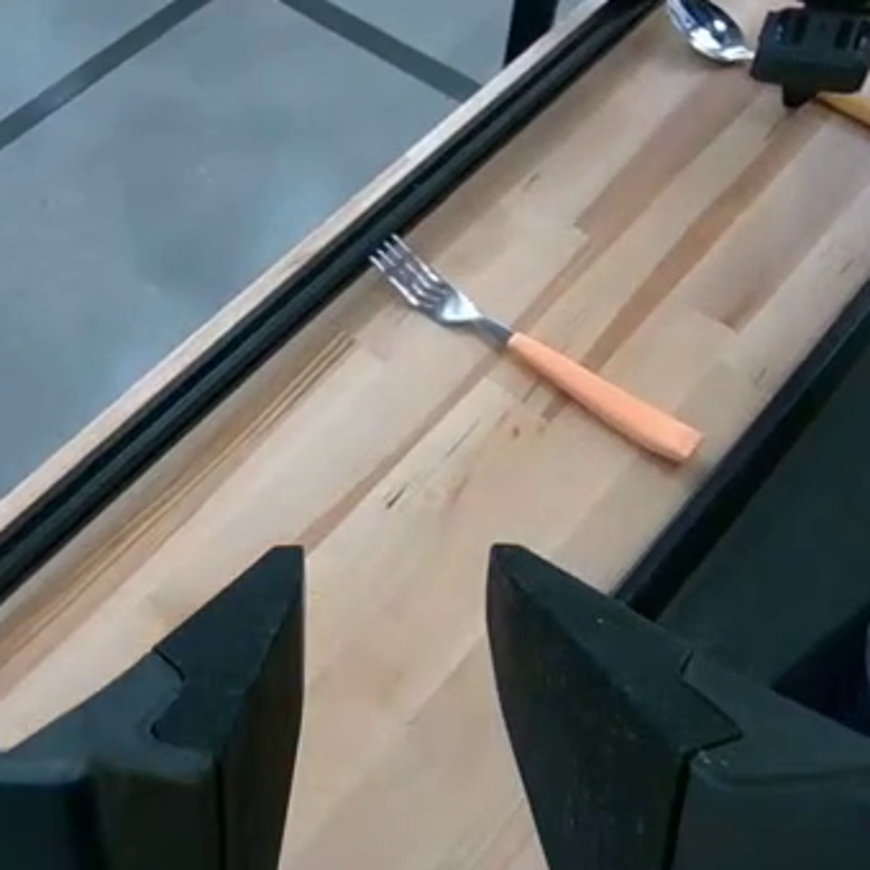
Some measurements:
Does the black rail @ (149, 436) appear on the left or right relative to the tool tip? Use a full sentence. -> Measured against the claw, the black rail @ (149, 436) lies left.
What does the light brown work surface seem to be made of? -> Wood
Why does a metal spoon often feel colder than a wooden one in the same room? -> Metal conducts heat away from your hand faster than wood does.
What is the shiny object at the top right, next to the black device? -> A spoon
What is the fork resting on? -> The fork is lying on the wooden tabletop.
